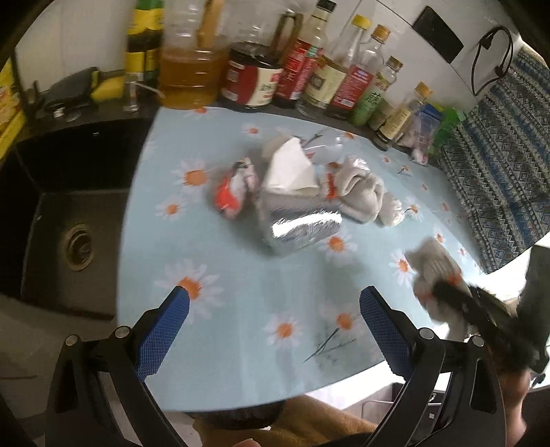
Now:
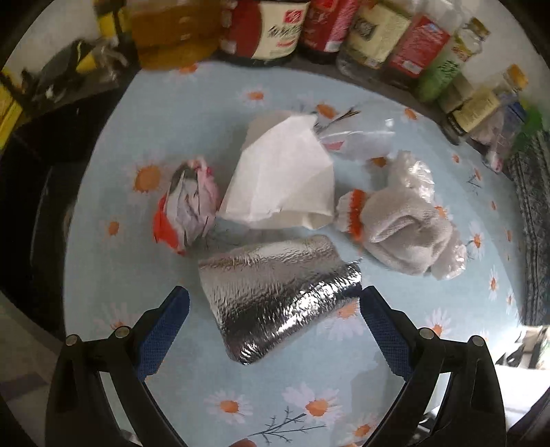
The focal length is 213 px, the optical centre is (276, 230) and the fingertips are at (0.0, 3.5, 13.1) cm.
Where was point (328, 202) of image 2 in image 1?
[315, 181]
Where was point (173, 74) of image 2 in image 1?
[191, 112]
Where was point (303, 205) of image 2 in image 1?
[303, 183]
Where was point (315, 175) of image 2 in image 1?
[306, 168]
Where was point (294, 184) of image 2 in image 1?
[297, 171]
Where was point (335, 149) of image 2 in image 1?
[310, 157]
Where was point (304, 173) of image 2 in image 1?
[300, 167]
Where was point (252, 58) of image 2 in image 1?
[247, 105]
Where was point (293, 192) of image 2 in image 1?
[298, 176]
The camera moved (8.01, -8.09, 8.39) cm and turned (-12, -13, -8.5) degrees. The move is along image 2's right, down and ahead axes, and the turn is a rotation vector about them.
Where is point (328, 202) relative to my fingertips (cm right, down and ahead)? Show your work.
In image 1: (315, 181)
Lens distortion: small
Without the rotation = (315, 181) rotated by (12, 13, 8.5) degrees = (385, 136)
Disparity in y = 136 − 202 = -66 px
Pixels from centre = 136 − 230 = -94 px
Depth = (focal length × move down − pixels from centre × move ahead) ÷ disparity = (213 × (-8.09) − (-94) × 8.39) ÷ (-66) = (-1723.17 − (-788.66)) ÷ (-66) = -934.51 ÷ (-66) = 14.2 cm
Right of the camera = (x − centre x) × depth ÷ focal length = (328 − 276) × 14.2 ÷ 213 = 3.5 cm
Down from the camera = (y − centre y) × depth ÷ focal length = (202 − 230) × 14.2 ÷ 213 = -1.9 cm
From the fingertips = (right, down, depth) − fingertips = (3.5, -1.9, 14.2) − (0.0, 3.5, 13.1) = (3.5, -5.4, 1.1) cm
Between the fingers? no
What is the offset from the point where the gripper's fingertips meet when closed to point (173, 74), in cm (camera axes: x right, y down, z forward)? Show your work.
In image 1: (191, 112)
Lens distortion: too large to triangulate
Depth by eye ≈ 18.1 cm
Right of the camera ≈ -12.3 cm
Down from the camera ≈ -18.7 cm
From the fingertips = (right, down, depth) − fingertips = (-12.3, -18.7, 18.1) − (0.0, 3.5, 13.1) = (-12.3, -22.2, 5.0) cm
Between the fingers? no
